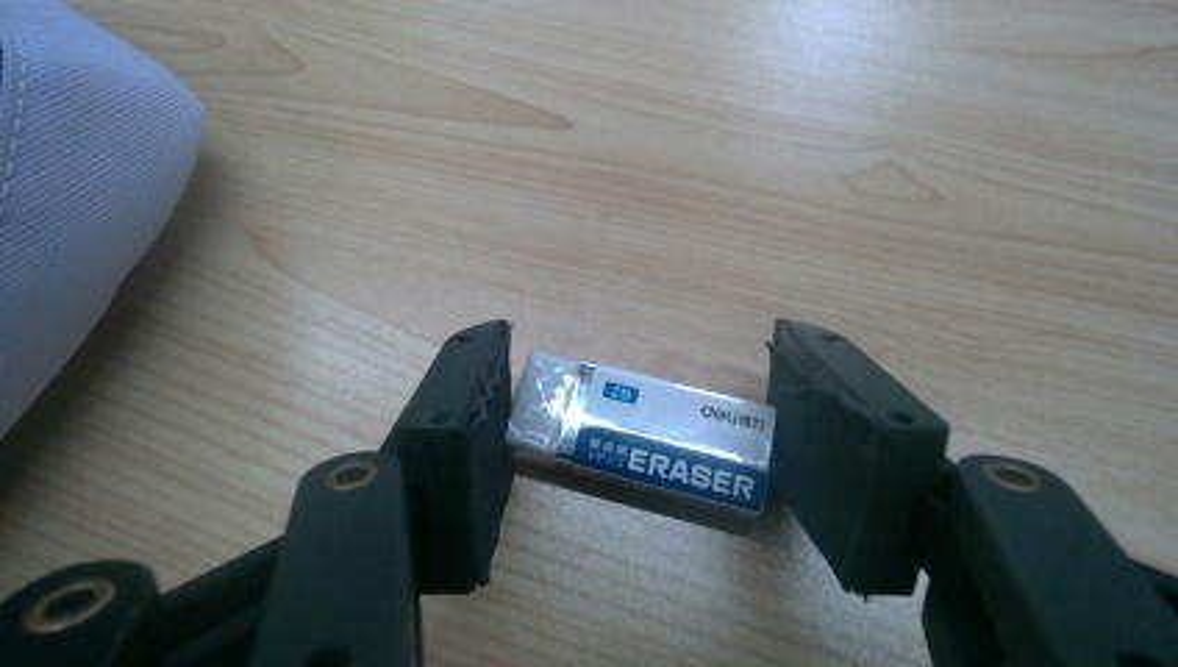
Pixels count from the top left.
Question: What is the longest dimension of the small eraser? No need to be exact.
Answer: 4 cm.

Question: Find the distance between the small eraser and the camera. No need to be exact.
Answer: 9 cm.

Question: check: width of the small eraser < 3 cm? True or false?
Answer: True.

